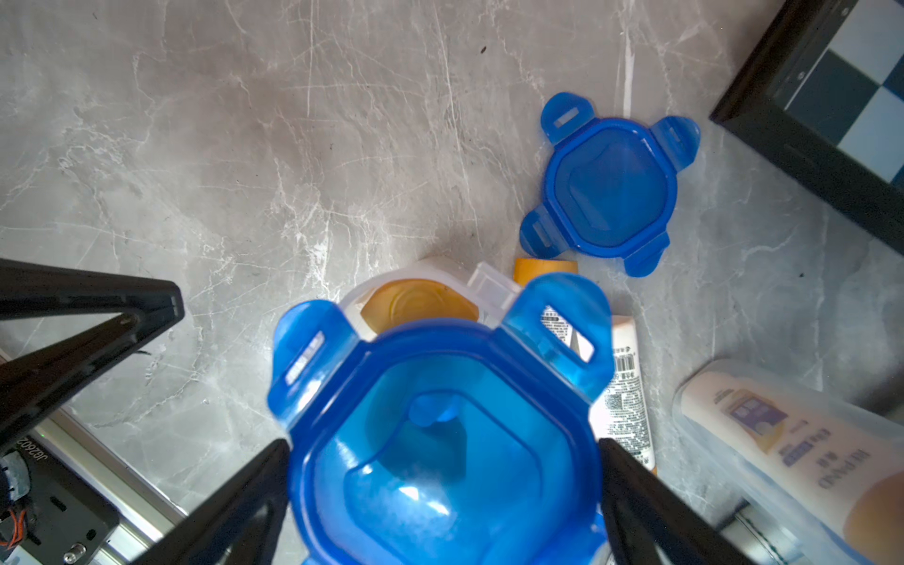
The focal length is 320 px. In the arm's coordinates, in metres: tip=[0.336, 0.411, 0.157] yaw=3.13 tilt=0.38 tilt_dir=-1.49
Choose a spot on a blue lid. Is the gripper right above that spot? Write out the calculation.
Blue lid: pixel (610, 187)
Where the gripper would land: (444, 456)
Offset right in the picture ≈ 0.104 m
Offset up in the picture ≈ 0.096 m
Picture right, in the arm's axes = (cos(yaw), sin(yaw)) = (cos(3.13), sin(3.13)) = (-1.000, 0.012)
Picture up, in the arm's axes = (-sin(yaw), cos(yaw)) = (-0.012, -1.000)
Move = offset right × picture right + offset up × picture up = 0.104 × (-1.000, 0.012) + 0.096 × (-0.012, -1.000) = (-0.105, -0.095) m
New position = tip + move = (0.336, 0.411) + (-0.105, -0.095) = (0.231, 0.316) m
Distance to move = √((-0.105)² + (-0.095)²) = 0.142 m
Lined up (within 0.02 m)? 0.142 ≥ 0.02, so no
